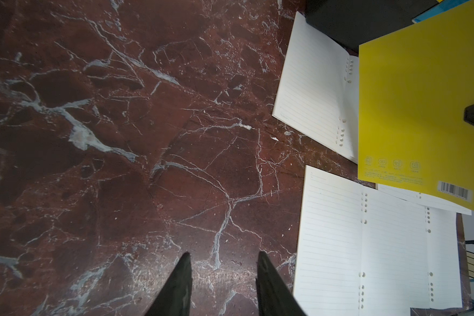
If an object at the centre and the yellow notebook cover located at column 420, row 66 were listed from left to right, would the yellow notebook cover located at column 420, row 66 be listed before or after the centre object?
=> after
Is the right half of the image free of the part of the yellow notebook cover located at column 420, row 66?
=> no
